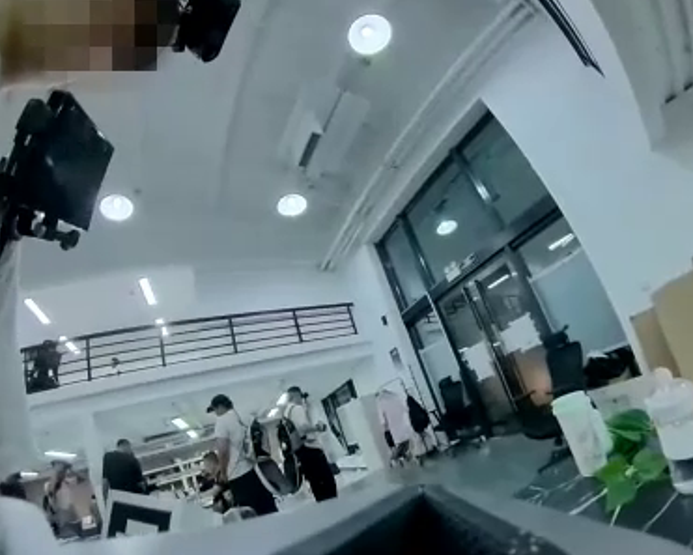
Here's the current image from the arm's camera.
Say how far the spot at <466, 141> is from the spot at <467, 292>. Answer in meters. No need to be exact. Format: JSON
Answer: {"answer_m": 2.4}
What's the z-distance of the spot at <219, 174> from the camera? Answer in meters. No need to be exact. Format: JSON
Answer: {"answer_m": 4.6}
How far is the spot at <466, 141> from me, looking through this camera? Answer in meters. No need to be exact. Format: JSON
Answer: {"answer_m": 4.1}
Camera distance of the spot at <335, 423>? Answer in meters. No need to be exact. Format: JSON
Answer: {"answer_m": 5.3}
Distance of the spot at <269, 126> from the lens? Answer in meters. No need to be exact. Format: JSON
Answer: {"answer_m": 4.2}
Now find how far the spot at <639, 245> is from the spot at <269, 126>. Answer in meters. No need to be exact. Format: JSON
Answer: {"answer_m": 4.9}
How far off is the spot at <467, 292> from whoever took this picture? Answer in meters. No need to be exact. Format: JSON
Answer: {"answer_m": 4.1}
